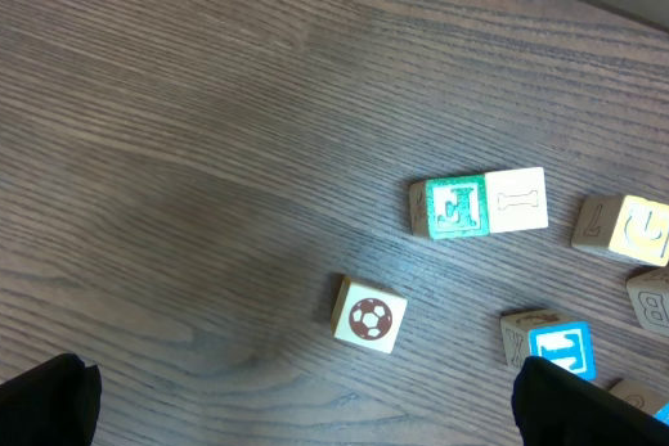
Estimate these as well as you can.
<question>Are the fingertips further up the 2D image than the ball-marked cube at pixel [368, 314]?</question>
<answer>Nope.</answer>
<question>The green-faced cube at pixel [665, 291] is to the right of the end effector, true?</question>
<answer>yep</answer>
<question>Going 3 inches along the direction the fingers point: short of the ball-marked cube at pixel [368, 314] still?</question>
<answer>yep</answer>
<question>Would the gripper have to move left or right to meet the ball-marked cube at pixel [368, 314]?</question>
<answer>Right, that's it.</answer>
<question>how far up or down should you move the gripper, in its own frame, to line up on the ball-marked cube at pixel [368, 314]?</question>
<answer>It's 2.3 inches down in the gripper's frame.</answer>
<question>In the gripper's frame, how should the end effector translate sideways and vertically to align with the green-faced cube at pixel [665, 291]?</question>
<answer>The gripper should go 7.6 inches right and 1.9 inches down.</answer>
